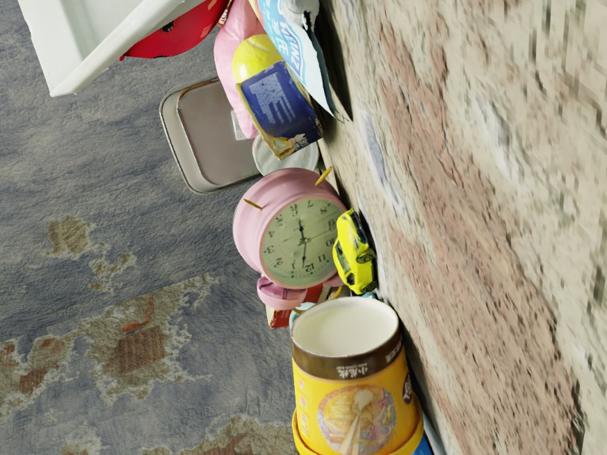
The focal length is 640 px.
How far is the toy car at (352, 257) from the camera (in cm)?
58.6
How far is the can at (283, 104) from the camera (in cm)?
57.7
